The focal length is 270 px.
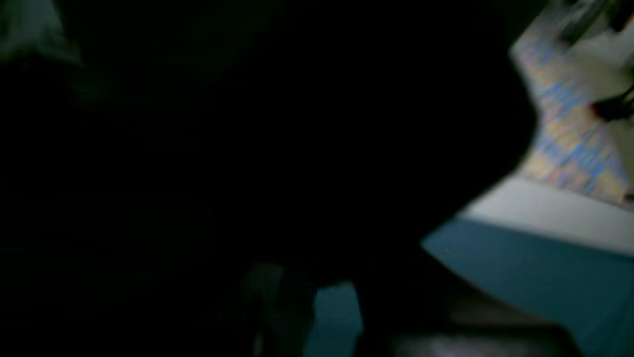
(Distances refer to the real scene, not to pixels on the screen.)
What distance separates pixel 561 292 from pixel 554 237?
12.1 cm

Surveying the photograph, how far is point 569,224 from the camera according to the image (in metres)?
0.617

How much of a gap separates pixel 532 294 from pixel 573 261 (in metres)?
0.152

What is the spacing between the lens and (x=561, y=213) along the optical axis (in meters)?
0.628

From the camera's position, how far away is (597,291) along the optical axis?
546 mm

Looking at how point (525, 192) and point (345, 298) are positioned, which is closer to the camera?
point (345, 298)

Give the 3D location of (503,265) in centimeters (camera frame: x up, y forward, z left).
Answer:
(-17.0, 53.0, -36.4)

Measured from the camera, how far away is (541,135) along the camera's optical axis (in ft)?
2.518

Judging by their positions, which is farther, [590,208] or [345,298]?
[590,208]

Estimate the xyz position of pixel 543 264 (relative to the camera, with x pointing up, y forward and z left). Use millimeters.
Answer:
(-173, 550, -461)

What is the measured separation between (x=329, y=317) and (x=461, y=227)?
0.320m

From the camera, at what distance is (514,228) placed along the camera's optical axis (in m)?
0.578

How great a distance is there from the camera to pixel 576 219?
2.070ft

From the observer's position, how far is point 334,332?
1.383 feet

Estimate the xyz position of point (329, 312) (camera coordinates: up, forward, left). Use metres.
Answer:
(-0.212, 0.433, -0.018)

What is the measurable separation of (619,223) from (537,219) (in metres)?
0.262

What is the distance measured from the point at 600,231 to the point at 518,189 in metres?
0.219

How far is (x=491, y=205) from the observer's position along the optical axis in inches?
23.42

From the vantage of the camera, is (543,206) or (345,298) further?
(543,206)

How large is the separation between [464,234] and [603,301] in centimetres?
31.2

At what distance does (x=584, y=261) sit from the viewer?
577mm
